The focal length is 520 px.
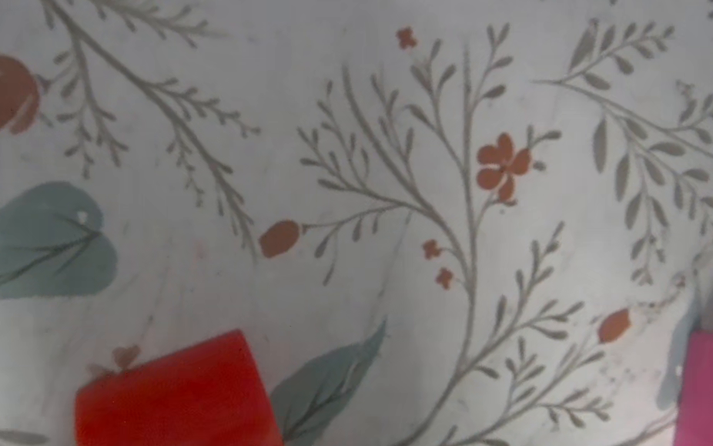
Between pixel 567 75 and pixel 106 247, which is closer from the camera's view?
pixel 106 247

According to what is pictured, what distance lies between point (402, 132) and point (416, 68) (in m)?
0.01

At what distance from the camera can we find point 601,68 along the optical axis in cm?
12.6

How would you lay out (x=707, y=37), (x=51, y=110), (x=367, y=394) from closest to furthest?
(x=51, y=110) → (x=367, y=394) → (x=707, y=37)

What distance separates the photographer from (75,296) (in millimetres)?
86

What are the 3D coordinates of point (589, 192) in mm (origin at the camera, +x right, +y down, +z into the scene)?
(52, -6, 127)

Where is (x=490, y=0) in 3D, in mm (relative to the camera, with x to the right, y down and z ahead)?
(26, -42, 114)

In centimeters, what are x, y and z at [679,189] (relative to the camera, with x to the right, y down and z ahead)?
(7.6, -0.7, 13.7)

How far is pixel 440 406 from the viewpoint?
0.12m

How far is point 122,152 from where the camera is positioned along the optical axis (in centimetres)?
8.8

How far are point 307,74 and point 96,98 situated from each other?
3.9 centimetres

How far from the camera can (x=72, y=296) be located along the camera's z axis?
8.6 centimetres

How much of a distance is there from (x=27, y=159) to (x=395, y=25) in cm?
7.2

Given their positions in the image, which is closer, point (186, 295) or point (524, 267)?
point (186, 295)

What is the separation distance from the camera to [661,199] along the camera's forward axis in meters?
0.14

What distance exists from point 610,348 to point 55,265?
124 mm

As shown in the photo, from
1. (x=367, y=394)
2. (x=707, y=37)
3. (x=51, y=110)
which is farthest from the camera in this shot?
(x=707, y=37)

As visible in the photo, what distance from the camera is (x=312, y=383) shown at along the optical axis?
0.10m

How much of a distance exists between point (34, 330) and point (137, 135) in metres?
0.04

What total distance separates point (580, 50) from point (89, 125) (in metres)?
0.10

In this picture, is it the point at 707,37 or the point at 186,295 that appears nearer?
the point at 186,295

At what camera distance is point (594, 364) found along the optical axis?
0.430 feet

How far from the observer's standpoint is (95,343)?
0.288ft
